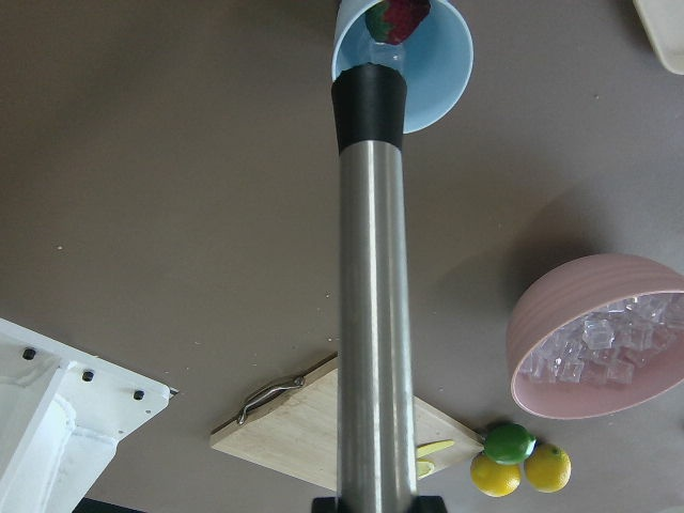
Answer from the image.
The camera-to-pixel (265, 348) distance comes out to 22 inches.
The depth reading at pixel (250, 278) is 19 inches.
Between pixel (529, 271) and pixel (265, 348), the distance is 12 inches.
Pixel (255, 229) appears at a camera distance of 17 inches.
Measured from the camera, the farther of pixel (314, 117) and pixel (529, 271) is pixel (529, 271).
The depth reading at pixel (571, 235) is 19 inches.
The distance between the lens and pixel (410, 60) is 13 inches.
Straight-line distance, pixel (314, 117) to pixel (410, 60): 3 inches.
